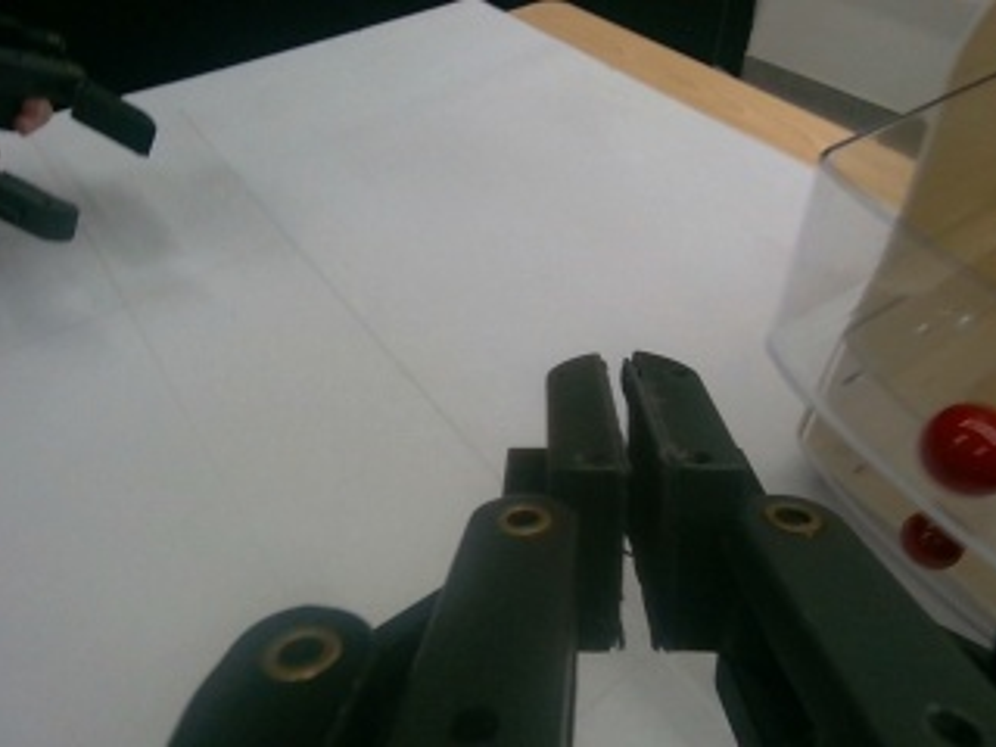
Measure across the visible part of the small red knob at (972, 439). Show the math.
Actual span ≈ 1.6 cm
Endpoints: (972, 406), (972, 493)
Apparent span = 493 - 406 = 87 px
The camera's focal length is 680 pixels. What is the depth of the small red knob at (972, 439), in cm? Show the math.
Depth = focal length × actual span / apparent span = 680 × 1.6 / 87 = 12.5 cm
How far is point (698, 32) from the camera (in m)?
1.342
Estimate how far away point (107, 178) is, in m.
0.430
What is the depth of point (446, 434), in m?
0.300
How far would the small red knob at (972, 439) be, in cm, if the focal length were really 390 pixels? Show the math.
Depth = focal length × actual span / apparent span = 390 × 1.6 / 87 = 7.2 cm
